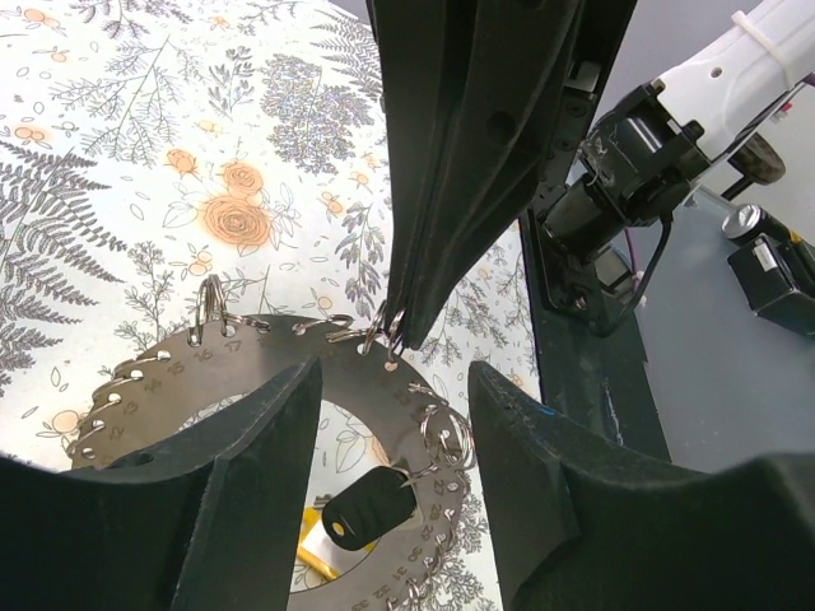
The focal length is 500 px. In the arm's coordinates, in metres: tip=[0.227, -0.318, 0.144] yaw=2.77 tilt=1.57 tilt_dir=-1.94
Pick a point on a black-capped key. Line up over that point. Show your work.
Black-capped key: pixel (377, 502)
Spot straight below the gripper: (353, 414)
Gap right in the picture ≈ 0.017 m
Gap up in the picture ≈ -0.021 m
Picture right, in the arm's axes = (cos(yaw), sin(yaw)) = (cos(2.77), sin(2.77)) = (-0.932, 0.363)
Picture up, in the arm's axes = (-sin(yaw), cos(yaw)) = (-0.363, -0.932)
Move = gap right × picture right + gap up × picture up = 0.017 × (-0.932, 0.363) + (-0.021) × (-0.363, -0.932) = (-0.008, 0.026) m
New position = tip + move = (0.227, -0.318) + (-0.008, 0.026) = (0.219, -0.292) m
Distance to move = √((-0.008)² + 0.026²) = 0.027 m
Lined up before moving (within 0.02 m)? 0.027 ≥ 0.02, so no
